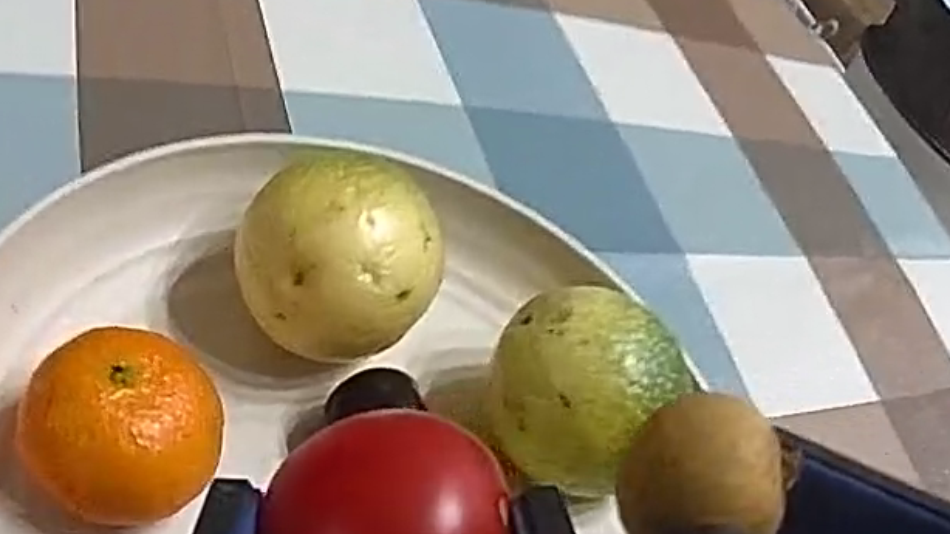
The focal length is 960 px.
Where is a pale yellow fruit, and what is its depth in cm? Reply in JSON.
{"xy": [339, 257], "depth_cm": 20.2}
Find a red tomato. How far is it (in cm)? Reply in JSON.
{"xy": [386, 531], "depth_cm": 10.9}
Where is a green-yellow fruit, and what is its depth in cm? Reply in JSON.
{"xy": [591, 389], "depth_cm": 20.4}
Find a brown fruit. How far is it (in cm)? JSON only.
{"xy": [700, 474], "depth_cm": 12.7}
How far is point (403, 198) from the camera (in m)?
0.21
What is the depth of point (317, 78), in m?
0.31
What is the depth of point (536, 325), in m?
0.21
